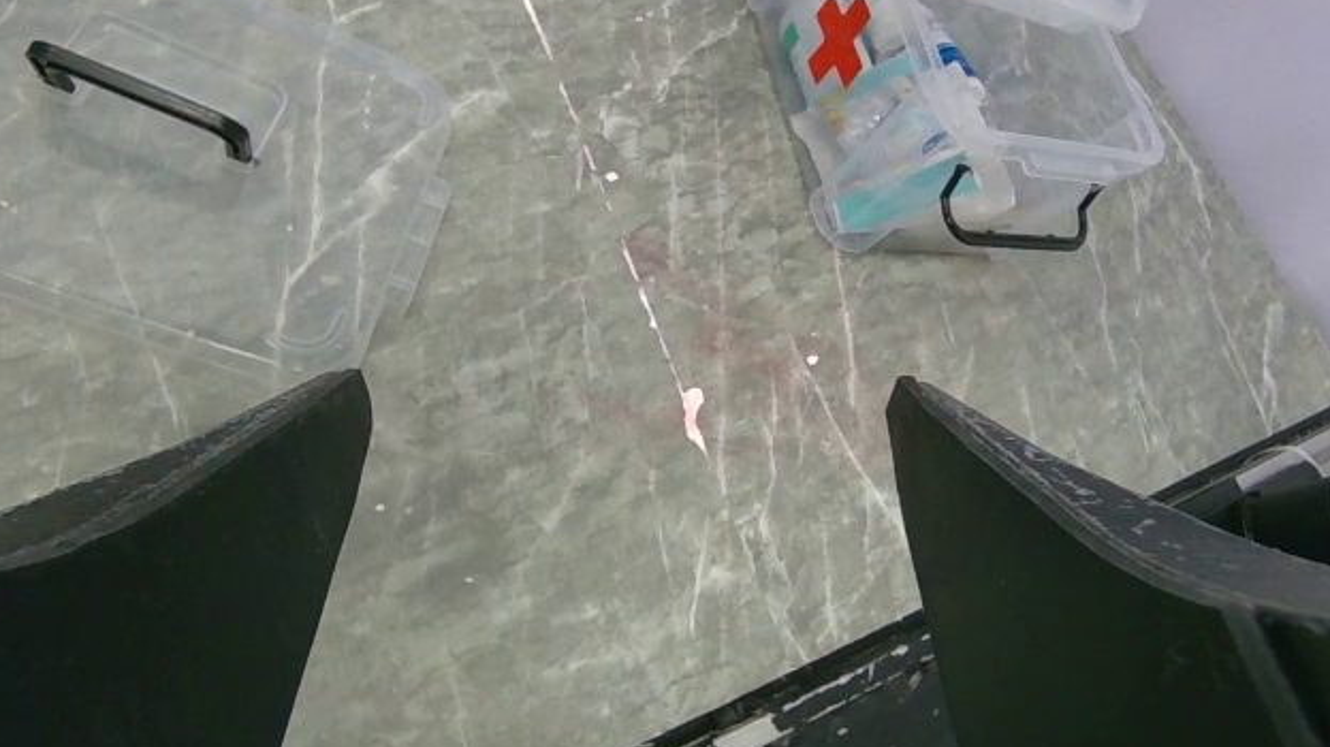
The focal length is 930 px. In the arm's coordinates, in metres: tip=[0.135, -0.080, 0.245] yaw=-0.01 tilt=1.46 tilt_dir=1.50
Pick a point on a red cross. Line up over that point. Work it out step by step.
Red cross: at (837, 52)
Spot straight below the gripper: (347, 646)
Error right in the picture ≈ 0.197 m
Error up in the picture ≈ 0.325 m
Picture right, in the arm's axes = (cos(yaw), sin(yaw)) = (cos(-0.01), sin(-0.01)) = (1.000, -0.010)
Picture up, in the arm's axes = (-sin(yaw), cos(yaw)) = (0.010, 1.000)
Move = error right × picture right + error up × picture up = 0.197 × (1.000, -0.010) + 0.325 × (0.010, 1.000) = (0.200, 0.323) m
Target = tip + move = (0.135, -0.080) + (0.200, 0.323) = (0.335, 0.243) m
Distance to move = √(0.200² + 0.323²) = 0.380 m
Lined up already (within 0.02 m)? 0.380 ≥ 0.02, so no
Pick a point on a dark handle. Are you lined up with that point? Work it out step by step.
Dark handle: at (58, 67)
Spot straight below the gripper: (347, 646)
Error right in the picture ≈ -0.146 m
Error up in the picture ≈ 0.176 m
Picture right, in the arm's axes = (cos(yaw), sin(yaw)) = (cos(-0.01), sin(-0.01)) = (1.000, -0.010)
Picture up, in the arm's axes = (-sin(yaw), cos(yaw)) = (0.010, 1.000)
Move = error right × picture right + error up × picture up = -0.146 × (1.000, -0.010) + 0.176 × (0.010, 1.000) = (-0.144, 0.177) m
Target = tip + move = (0.135, -0.080) + (-0.144, 0.177) = (-0.009, 0.097) m
Distance to move = √((-0.144)² + 0.177²) = 0.228 m
Lined up (within 0.02 m)? 0.228 ≥ 0.02, so no
